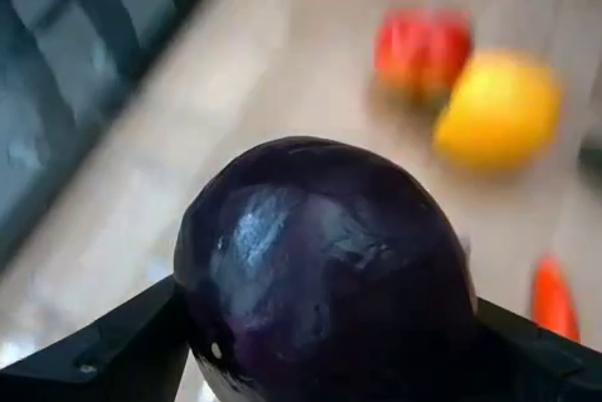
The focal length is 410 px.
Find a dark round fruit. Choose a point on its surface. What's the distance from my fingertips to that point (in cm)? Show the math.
Where the fingertips would meet: pixel (309, 289), depth ≈ 11.0 cm
Dark round fruit: pixel (323, 279), depth ≈ 6.8 cm
Ahead = object depth - fingertip depth = 6.8 - 11.0 = -4.2 cm
Right of the fingertips ≈ -0.2 cm
Down from the fingertips ≈ -0.9 cm
Straight-line distance = sqrt(ahead^2 + right^2 + down^2) = sqrt((-4.2)^2 + (-0.2)^2 + (-0.9)^2) = 4.3 cm
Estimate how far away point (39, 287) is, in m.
0.324
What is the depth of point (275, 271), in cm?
7.0
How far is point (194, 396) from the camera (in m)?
0.283
